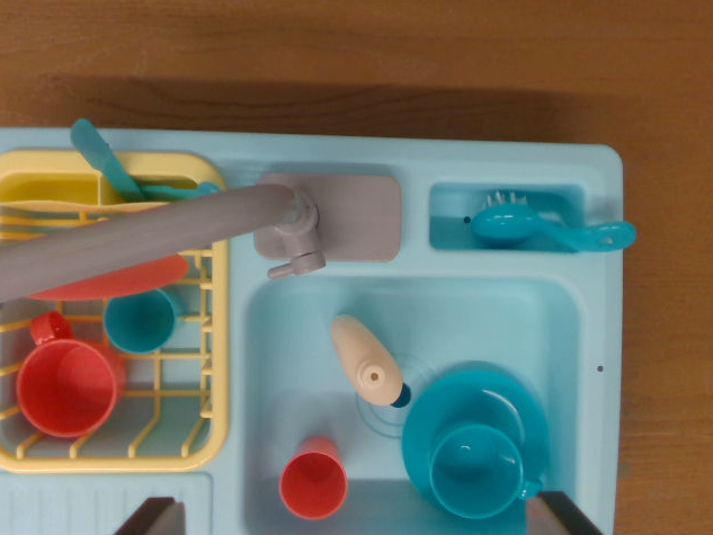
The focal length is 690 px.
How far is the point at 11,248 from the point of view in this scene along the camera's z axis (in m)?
0.22

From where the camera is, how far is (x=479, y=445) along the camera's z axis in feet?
1.44

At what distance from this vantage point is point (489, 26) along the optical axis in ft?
1.67

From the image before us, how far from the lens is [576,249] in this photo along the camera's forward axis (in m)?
0.41

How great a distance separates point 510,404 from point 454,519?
81 millimetres

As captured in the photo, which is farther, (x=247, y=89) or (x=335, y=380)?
(x=247, y=89)

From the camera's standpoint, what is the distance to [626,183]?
513 mm

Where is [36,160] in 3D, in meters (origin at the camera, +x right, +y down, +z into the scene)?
(-0.179, -0.060, 0.391)

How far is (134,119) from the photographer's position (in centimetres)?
50.2

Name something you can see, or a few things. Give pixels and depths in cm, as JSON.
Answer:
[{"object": "sink basin", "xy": [546, 313], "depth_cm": 45.7}, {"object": "red mug", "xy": [64, 386], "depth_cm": 45.5}, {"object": "grey tap", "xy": [152, 229], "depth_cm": 23.3}, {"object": "teal plate", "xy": [445, 406], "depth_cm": 45.1}, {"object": "yellow dish rack", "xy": [214, 336], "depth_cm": 39.9}, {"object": "brown wooden bench", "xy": [331, 54], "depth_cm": 50.4}]

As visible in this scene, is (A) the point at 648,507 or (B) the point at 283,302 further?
(A) the point at 648,507

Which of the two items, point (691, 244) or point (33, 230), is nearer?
point (33, 230)

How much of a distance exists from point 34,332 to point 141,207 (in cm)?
10.1

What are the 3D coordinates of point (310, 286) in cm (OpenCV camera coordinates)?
(-3.1, 1.3, 46.7)

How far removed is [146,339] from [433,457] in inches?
7.40

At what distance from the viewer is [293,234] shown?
1.148 feet

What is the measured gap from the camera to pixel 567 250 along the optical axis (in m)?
0.42

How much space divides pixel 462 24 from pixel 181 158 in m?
0.24
